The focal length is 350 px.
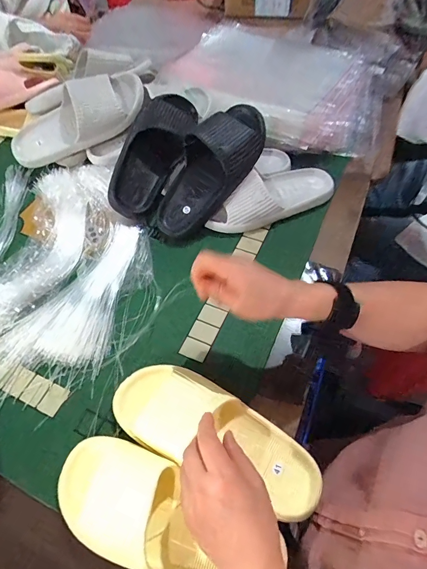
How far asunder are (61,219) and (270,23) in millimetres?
1009

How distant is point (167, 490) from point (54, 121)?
0.693 m

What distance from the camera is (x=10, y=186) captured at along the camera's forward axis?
717 millimetres

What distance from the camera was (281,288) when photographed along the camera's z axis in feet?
1.326

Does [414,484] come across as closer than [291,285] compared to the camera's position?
Yes

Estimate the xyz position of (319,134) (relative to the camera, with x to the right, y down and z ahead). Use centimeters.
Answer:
(21.4, -30.2, 70.4)

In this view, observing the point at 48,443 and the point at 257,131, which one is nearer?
the point at 48,443

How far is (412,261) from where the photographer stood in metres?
0.726

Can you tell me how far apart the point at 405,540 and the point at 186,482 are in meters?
0.180

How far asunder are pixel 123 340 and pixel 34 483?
0.200m

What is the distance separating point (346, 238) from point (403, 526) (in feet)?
1.631

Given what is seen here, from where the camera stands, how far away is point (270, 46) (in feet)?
2.781

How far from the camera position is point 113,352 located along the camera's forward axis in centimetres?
50.4

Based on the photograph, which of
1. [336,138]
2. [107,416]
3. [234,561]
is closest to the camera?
[234,561]

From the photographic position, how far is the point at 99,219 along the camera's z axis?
0.632 m

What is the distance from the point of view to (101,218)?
63.1 cm

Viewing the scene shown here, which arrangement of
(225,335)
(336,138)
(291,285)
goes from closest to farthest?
(291,285), (225,335), (336,138)

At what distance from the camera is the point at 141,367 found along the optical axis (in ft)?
1.637

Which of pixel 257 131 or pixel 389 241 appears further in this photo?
pixel 389 241

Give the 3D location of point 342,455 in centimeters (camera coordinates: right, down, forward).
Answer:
(17.5, 23.3, 47.5)

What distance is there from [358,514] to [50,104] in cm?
84.3

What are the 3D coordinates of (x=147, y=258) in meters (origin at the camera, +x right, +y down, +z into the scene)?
(-0.114, -0.044, 0.604)

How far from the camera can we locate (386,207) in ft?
3.193
